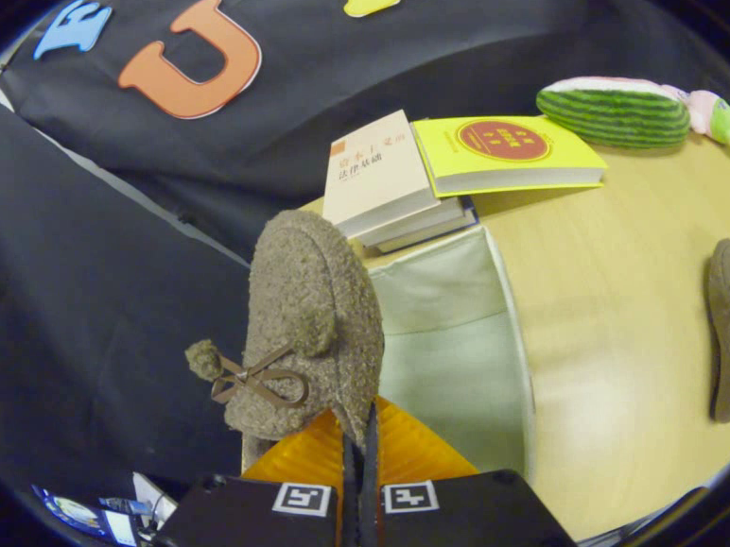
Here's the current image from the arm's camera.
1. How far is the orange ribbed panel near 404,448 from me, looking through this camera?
0.094 m
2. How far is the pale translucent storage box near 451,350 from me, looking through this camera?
0.361 m
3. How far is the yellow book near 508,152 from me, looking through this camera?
0.368 m
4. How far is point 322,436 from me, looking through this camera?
0.103 m
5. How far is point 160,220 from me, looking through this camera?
0.717 m
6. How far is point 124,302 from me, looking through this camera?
0.615 m
